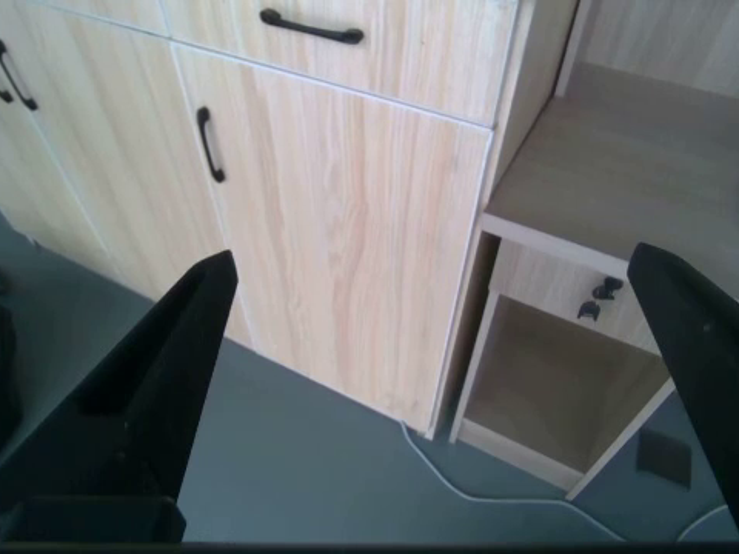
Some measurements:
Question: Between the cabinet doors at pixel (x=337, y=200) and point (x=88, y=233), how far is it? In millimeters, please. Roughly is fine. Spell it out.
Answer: seven hundred fifty-five millimetres

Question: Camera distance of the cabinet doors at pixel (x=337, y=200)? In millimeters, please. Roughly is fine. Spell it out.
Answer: six hundred ninety-two millimetres

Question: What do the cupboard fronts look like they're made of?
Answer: They look like wood or a wood-effect board with a pale grain.

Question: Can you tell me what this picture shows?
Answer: A black two-fingered gripper is held open in front of pale wood-grain cabinets with black handles, next to a desk with a small drawer unit under it, on a grey-green floor with a white cable.

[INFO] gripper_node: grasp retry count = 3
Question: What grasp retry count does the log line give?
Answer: The log line gives a grasp retry count of 3.

